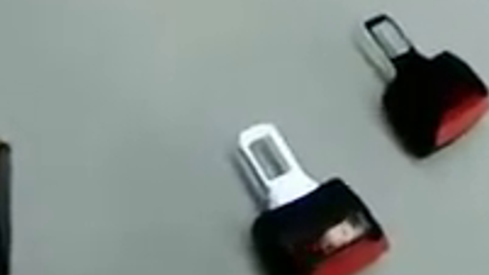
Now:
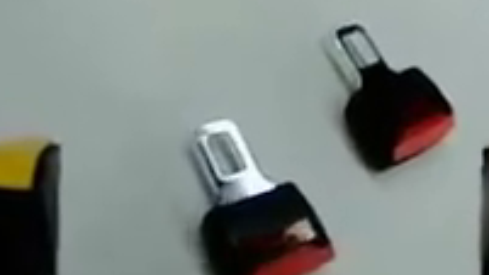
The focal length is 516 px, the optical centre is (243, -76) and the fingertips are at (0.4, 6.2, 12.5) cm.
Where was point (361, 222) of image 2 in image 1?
[409, 211]
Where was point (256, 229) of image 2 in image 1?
[308, 231]
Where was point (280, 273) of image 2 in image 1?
[337, 271]
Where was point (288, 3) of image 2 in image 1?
[311, 2]
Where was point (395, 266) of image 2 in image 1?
[446, 252]
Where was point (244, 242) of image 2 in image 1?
[297, 245]
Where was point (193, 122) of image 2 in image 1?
[231, 129]
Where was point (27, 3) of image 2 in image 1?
[49, 24]
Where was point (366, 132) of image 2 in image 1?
[405, 121]
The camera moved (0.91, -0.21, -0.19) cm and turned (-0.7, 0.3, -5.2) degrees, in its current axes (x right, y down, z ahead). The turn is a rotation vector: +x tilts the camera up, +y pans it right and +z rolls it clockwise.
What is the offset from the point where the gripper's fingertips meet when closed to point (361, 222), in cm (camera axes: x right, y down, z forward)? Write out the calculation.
Match in image 1: (409, 211)
Lens distortion: too large to triangulate
Depth by eye ≈ 22.9 cm
Right of the camera ≈ 6.0 cm
Down from the camera ≈ 15.4 cm
Offset = (right, down, depth) - fingertips = (6.0, 15.4, 22.9) - (0.4, 6.2, 12.5) = (5.6, 9.2, 10.4) cm
Between the fingers? no
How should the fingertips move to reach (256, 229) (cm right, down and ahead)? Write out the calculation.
Match in image 1: (308, 231)
Lens distortion: too large to triangulate
Depth by eye ≈ 19.3 cm
Right of the camera ≈ 0.6 cm
Down from the camera ≈ 13.1 cm
Offset = (right, down, depth) - fingertips = (0.6, 13.1, 19.3) - (0.4, 6.2, 12.5) = (0.2, 6.9, 6.8) cm
Between the fingers? no
